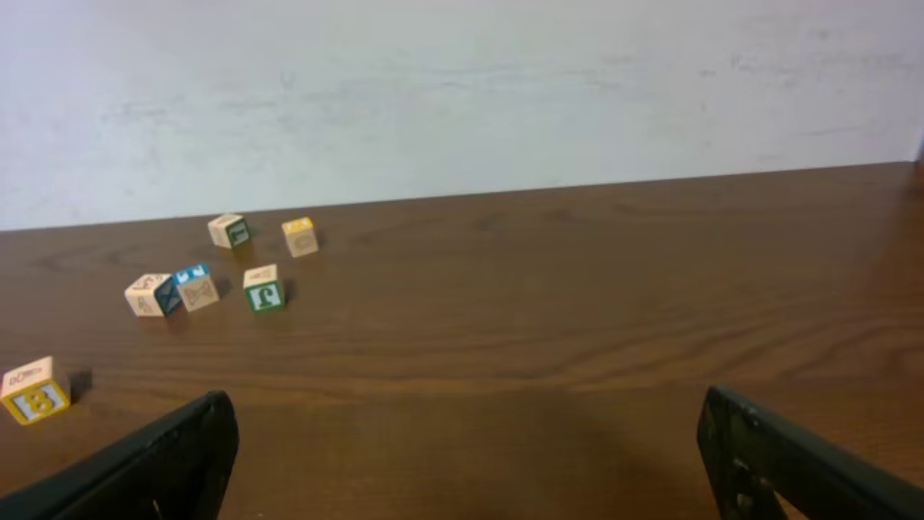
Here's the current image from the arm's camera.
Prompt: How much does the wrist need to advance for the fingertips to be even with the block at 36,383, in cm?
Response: 18.5 centimetres

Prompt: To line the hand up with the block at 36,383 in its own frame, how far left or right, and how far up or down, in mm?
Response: left 296 millimetres; down 144 millimetres

